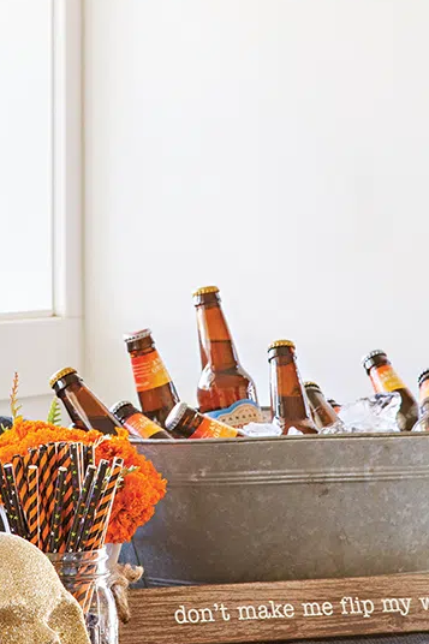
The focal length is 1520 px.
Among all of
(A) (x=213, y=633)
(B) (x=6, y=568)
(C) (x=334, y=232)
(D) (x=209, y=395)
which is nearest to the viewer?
(B) (x=6, y=568)

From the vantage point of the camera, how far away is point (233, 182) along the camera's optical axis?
2170mm

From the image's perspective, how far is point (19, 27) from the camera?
2.24 meters

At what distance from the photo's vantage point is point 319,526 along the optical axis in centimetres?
144

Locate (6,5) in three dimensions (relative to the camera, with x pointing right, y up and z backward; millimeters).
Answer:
(-311, 474, -2250)

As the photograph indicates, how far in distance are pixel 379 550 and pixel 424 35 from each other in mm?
846

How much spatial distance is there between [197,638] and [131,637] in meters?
0.06

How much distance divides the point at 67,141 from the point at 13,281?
226mm

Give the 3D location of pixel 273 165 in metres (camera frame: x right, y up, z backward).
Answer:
(0.08, 0.22, -2.14)

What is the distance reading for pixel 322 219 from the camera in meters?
2.12

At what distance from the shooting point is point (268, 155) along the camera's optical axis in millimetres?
2147

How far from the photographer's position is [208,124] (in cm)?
218

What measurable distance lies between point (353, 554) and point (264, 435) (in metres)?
0.14

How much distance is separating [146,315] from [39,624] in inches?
51.6

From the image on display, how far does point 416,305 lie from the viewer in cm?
208

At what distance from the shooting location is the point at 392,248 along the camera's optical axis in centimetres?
208

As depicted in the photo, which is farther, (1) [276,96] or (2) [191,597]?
(1) [276,96]

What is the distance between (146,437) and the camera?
1467mm

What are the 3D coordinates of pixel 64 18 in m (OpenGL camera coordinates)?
(-0.22, 0.45, -2.22)

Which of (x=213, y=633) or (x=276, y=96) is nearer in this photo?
(x=213, y=633)

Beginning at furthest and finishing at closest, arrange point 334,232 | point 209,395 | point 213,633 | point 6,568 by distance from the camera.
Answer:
point 334,232, point 209,395, point 213,633, point 6,568

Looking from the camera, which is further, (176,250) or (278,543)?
(176,250)

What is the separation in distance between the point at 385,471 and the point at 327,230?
73cm
